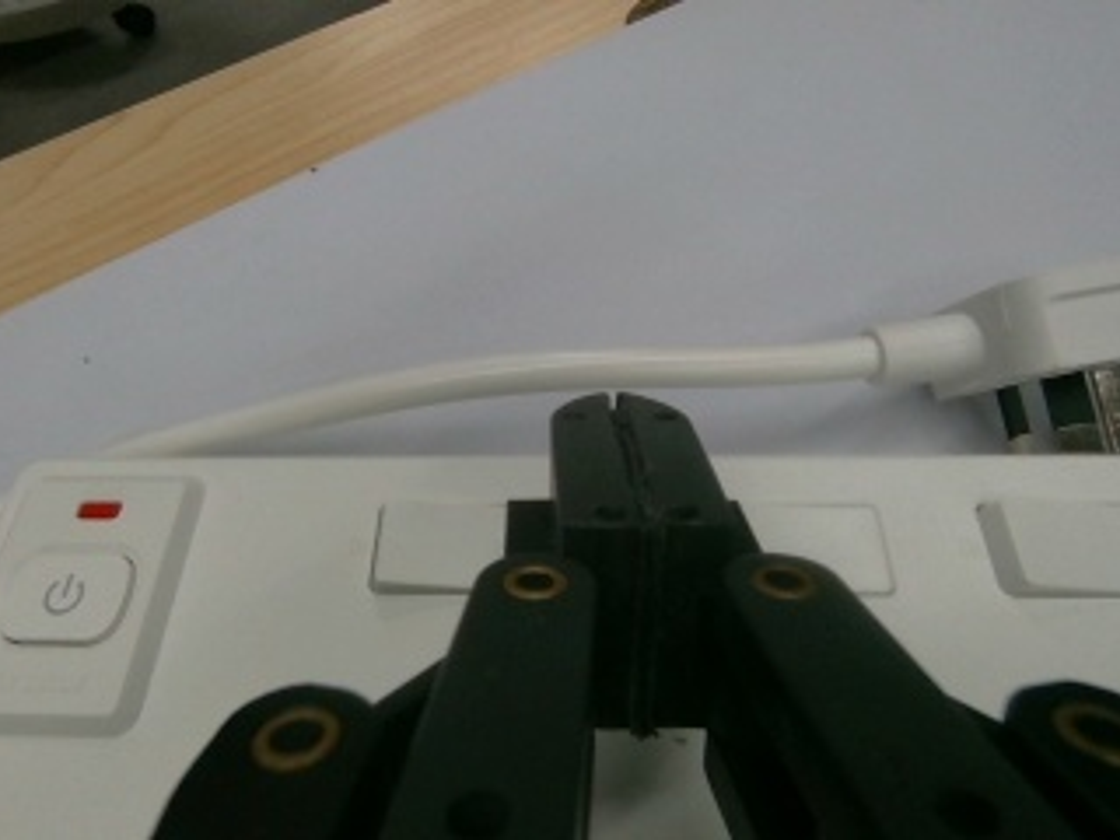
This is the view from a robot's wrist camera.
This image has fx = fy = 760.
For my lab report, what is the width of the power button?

The physical width of the power button comes out to 1.8 centimetres.

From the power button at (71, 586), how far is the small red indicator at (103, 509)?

Measured in 3D, the distance from the power button at (71, 586) to the small red indicator at (103, 509) is 1.2 centimetres.

